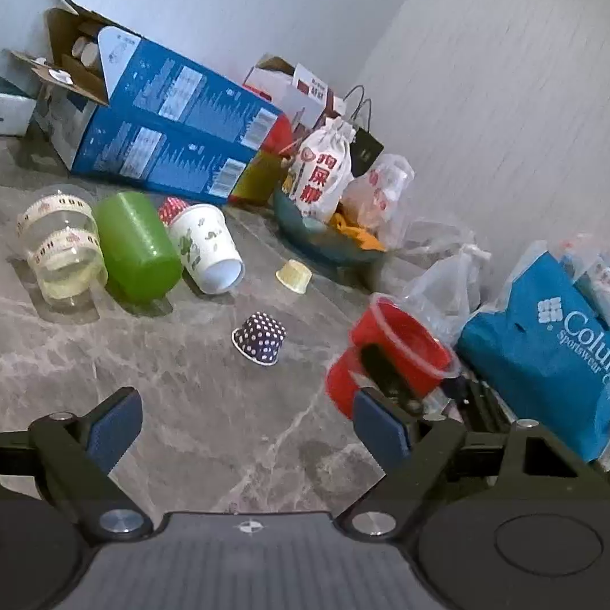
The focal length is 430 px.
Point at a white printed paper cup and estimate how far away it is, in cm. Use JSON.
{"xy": [200, 235], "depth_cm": 42.3}
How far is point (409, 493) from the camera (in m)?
0.066
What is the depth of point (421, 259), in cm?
77.1
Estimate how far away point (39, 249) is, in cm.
27.6
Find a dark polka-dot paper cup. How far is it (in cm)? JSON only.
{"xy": [260, 336], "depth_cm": 37.2}
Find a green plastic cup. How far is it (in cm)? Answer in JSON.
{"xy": [142, 261], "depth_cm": 33.0}
